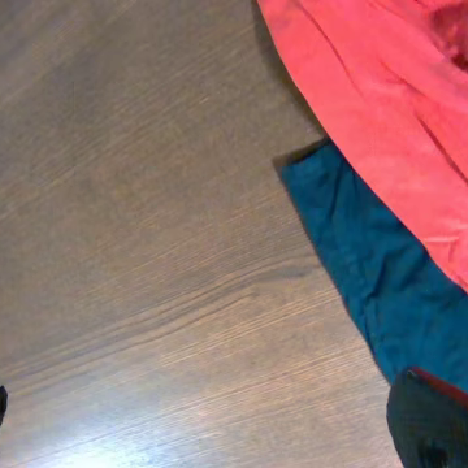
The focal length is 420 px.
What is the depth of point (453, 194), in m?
0.284
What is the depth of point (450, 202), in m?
0.286
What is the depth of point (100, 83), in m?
0.383
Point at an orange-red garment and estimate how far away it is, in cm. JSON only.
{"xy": [456, 89], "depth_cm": 26.6}
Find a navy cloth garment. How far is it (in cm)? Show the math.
Pixel: (425, 326)
Edges: (382, 369), (464, 293)
Apparent span = sqrt((464 - 382)**2 + (369 - 293)**2) = 112 px
Real span ~ 8.5 cm
Depth = focal length * real span / apparent span = 420 * 8.5 / 112 = 31.9 cm
